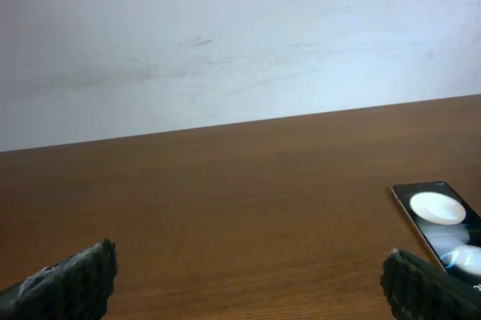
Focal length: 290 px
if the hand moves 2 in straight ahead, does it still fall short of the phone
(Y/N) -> Y
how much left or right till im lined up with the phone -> 8.3 in to the right
